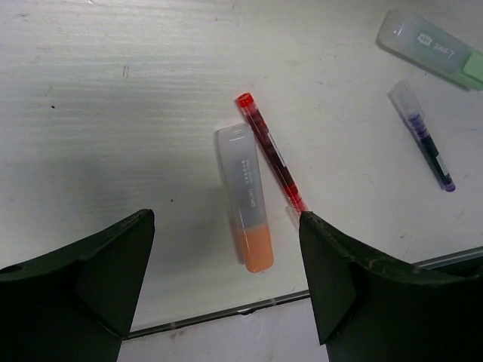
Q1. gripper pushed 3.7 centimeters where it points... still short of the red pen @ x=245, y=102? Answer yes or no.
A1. yes

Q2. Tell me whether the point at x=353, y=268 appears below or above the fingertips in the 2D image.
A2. below

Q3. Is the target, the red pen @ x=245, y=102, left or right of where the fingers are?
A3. right

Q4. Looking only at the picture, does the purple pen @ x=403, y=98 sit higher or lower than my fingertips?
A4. higher

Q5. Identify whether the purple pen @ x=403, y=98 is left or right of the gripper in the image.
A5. right

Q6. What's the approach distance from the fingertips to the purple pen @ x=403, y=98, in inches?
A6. 4.5 inches

